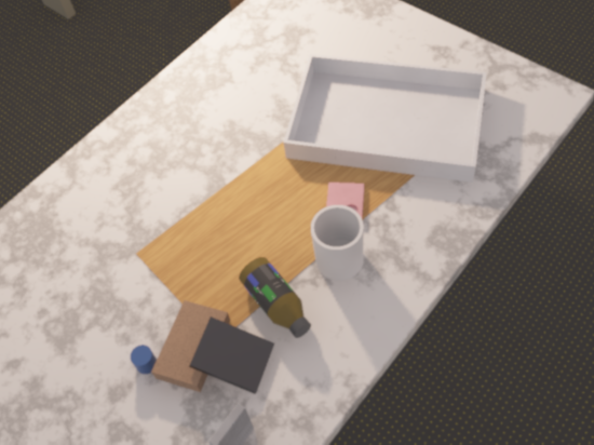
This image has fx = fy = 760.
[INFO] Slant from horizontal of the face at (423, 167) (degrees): 90
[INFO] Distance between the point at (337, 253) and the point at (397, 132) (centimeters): 31.5
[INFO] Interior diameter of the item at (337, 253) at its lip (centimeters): 6.7
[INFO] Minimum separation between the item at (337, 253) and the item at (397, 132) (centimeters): 14.2
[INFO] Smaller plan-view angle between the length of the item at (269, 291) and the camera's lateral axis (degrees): 54
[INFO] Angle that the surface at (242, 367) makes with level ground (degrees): 20
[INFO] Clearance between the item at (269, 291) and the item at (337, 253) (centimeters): 5.7
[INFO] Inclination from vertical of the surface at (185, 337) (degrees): 90
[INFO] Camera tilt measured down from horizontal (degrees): 57
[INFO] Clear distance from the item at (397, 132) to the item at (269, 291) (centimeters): 21.5
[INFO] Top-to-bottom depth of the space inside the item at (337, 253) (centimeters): 8.9
